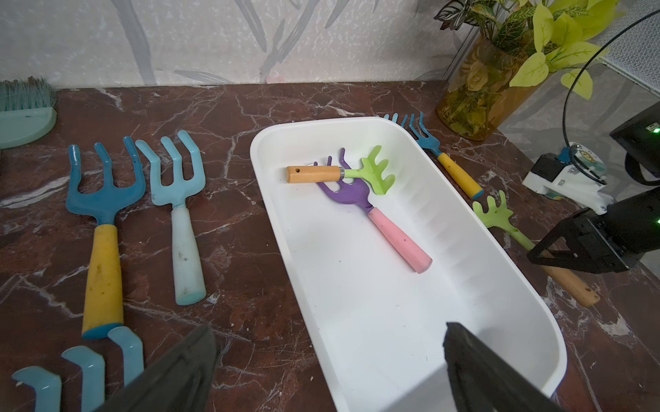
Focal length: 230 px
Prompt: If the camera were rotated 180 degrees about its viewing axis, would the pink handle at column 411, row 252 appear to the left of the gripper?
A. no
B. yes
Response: B

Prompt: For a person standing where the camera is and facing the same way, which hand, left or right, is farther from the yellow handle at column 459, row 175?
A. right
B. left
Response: B

